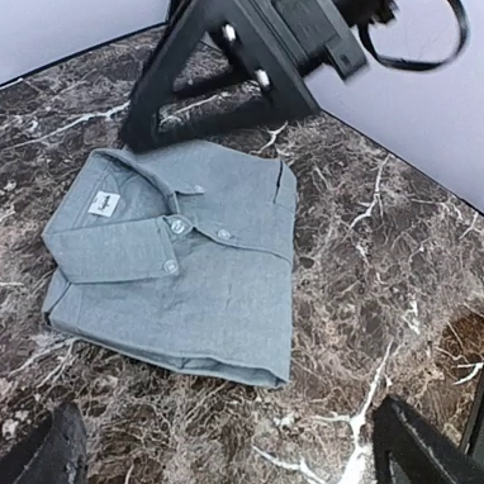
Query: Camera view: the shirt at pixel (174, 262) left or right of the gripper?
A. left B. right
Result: A
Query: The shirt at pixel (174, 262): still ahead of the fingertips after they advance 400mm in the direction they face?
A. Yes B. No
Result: B
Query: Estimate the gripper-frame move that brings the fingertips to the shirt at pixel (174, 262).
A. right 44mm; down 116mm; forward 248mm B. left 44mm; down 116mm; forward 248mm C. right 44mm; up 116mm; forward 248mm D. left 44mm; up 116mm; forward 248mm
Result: B
